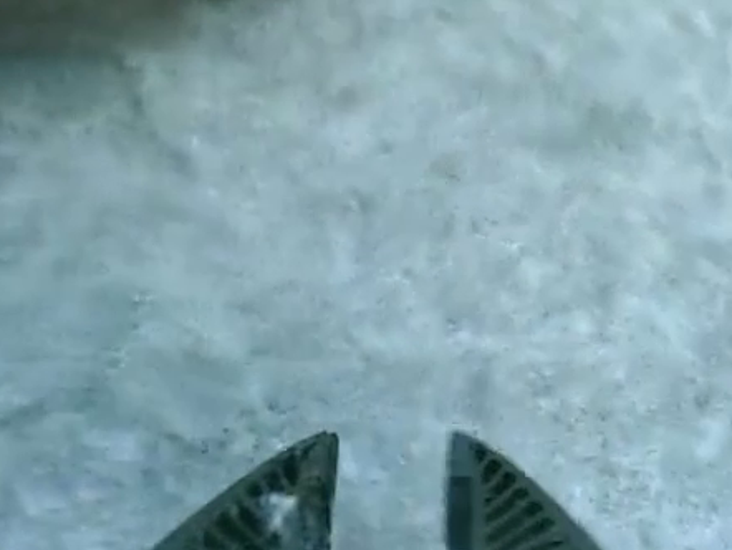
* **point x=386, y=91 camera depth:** 14.6 cm
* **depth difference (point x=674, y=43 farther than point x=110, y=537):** 2.2 cm
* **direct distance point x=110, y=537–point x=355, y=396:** 4.8 cm
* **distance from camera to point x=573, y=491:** 13.5 cm
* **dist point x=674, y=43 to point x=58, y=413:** 13.7 cm
